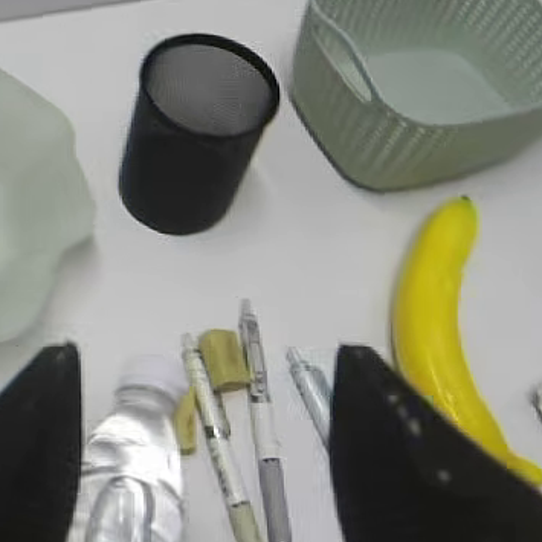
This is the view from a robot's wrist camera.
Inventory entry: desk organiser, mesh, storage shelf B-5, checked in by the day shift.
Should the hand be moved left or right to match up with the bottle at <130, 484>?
Left!
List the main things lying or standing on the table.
Banana, basket, black mesh cup, bottle, pens, yellowish blocks, pale container
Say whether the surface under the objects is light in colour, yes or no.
Yes, it is.
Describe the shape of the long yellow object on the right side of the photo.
It is long and curved, with narrowing ends.
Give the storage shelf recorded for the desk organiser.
B-5
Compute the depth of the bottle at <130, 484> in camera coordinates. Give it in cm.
Close to 33.0 centimetres.
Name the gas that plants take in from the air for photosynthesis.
Carbon dioxide
